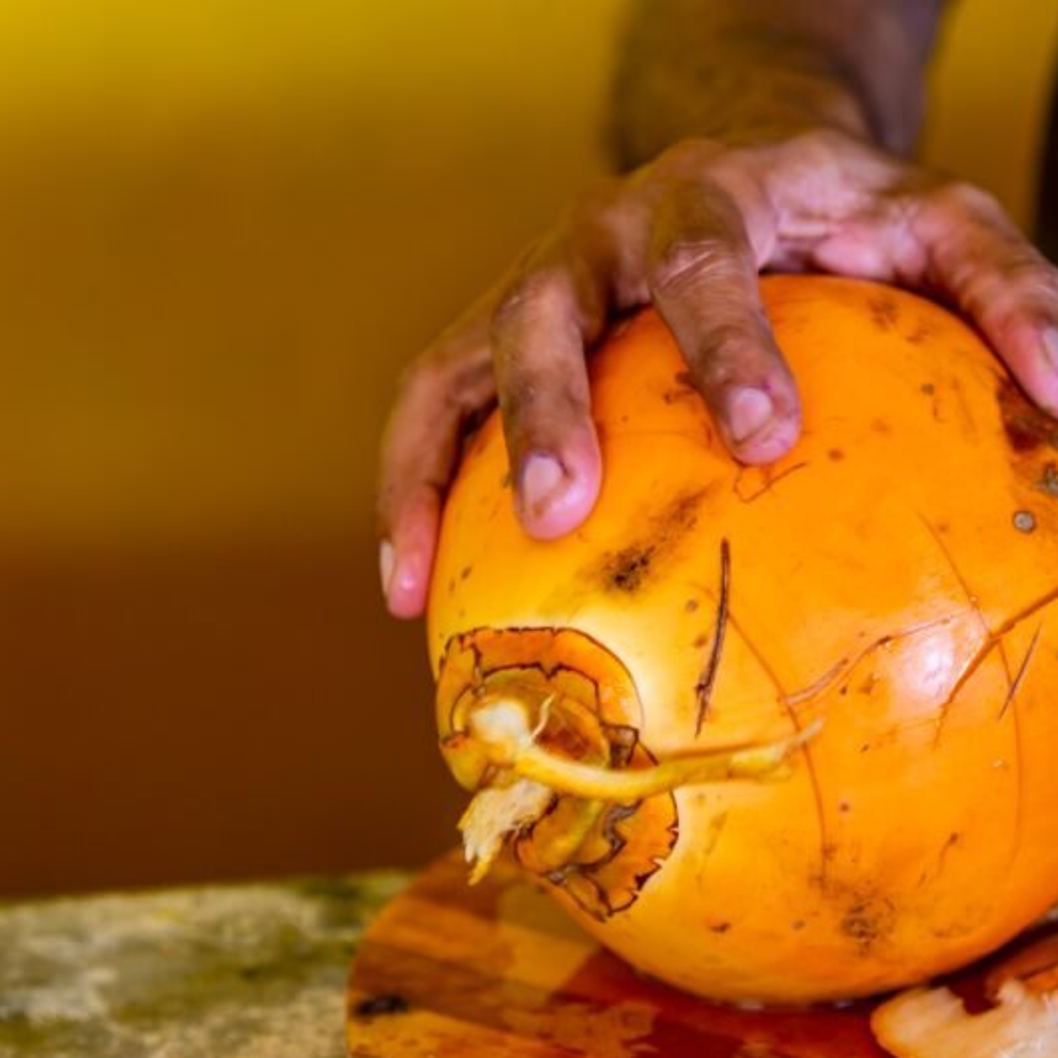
How far away does the coconut stem at (619, 785) sit from the point where this was shot? A rough figure will do.
Around 701 mm.
How far away does the surface at (553, 354) sit from the point where this was shot? A rough figure will do.
Around 745 mm.
How far away does the surface at (771, 486) sit from the point where this was shot? A rough figure will do.
Around 714 mm.
How far away does the surface at (705, 855) sit from the point where this was shot? A rough figure will do.
Around 716 mm.
